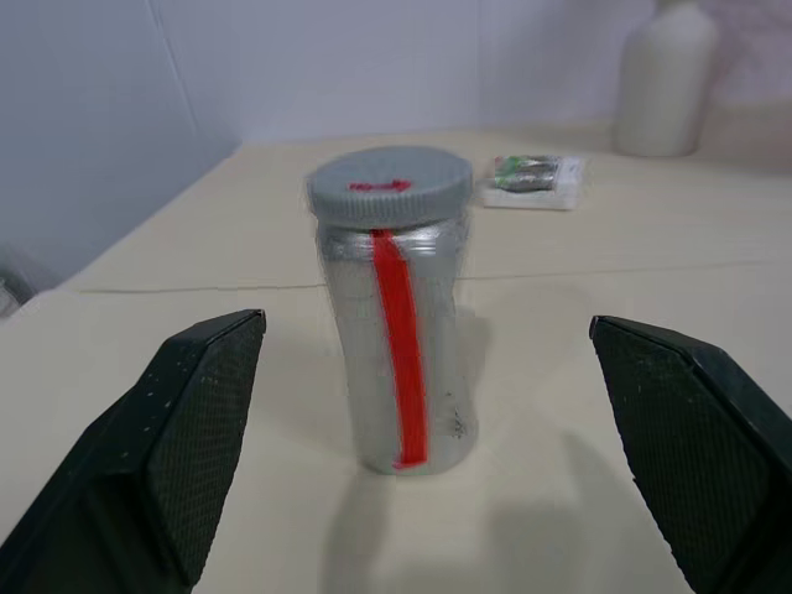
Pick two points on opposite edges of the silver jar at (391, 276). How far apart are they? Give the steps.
Physical size ≈ 12.1 cm
Opposite edges: (388, 147), (396, 473)
Size in the image = √((396 - 388)² + (473 - 147)²) = 326 px
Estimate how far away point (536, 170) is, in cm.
43.1
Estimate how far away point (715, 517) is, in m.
0.07
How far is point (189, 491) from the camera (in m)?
0.07
